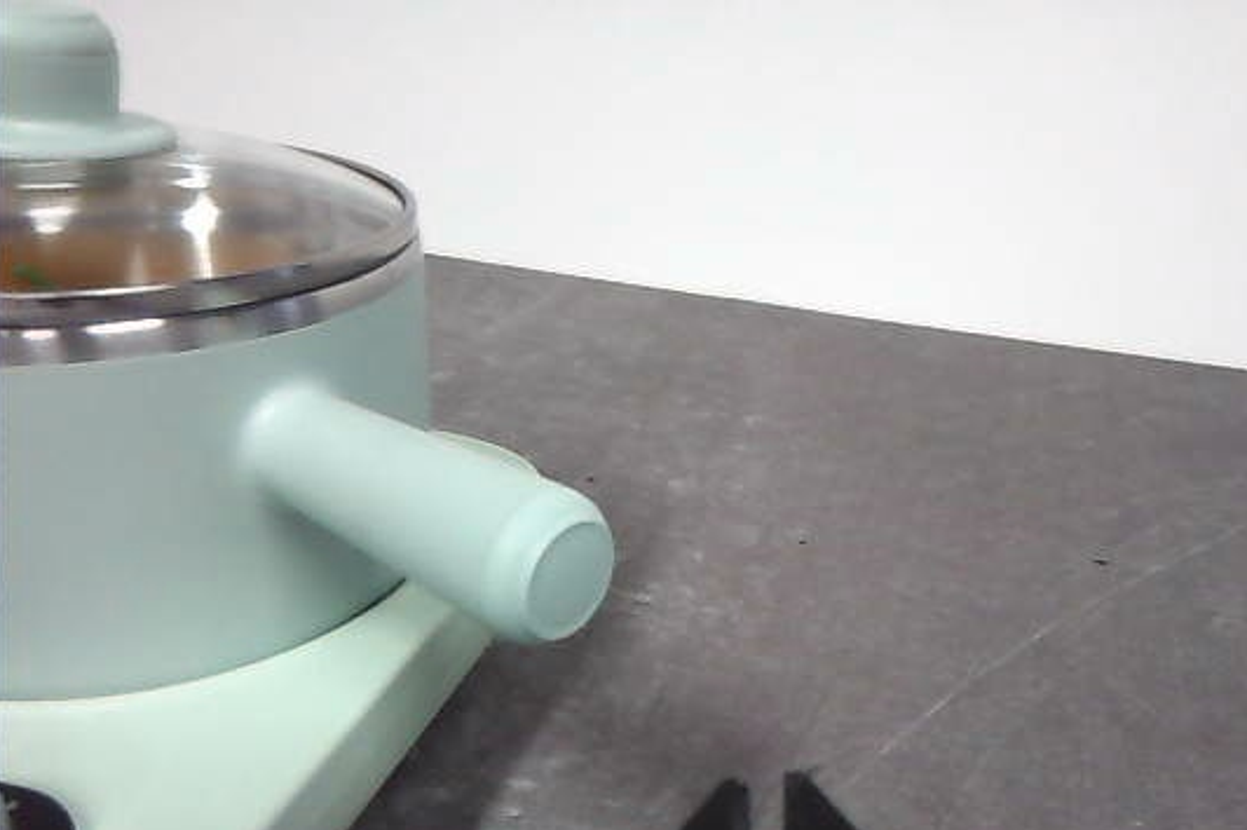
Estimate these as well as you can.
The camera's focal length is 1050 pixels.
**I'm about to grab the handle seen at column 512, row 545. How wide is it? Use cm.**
2.9 cm

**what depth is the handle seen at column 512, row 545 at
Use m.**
0.193 m

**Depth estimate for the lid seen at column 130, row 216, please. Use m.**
0.253 m

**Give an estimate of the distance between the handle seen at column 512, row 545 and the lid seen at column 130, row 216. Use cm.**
14.5 cm

